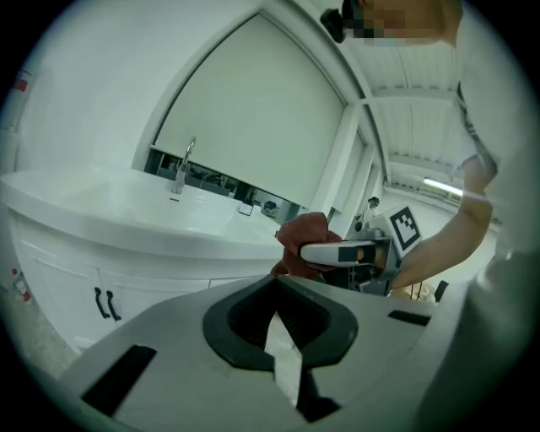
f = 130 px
Q: Work out whether the surface at [254, 212] or the surface at [275, 252] is the more distant one.
(A) the surface at [254, 212] (B) the surface at [275, 252]
A: A
Q: Need depth of the surface at [236, 285] from the camera.
(A) 131 millimeters (B) 67 millimeters
A: B
Q: How much distance separates the camera from the surface at [346, 120]?
(A) 2464 millimeters (B) 4769 millimeters (C) 1273 millimeters (D) 658 millimeters
A: C
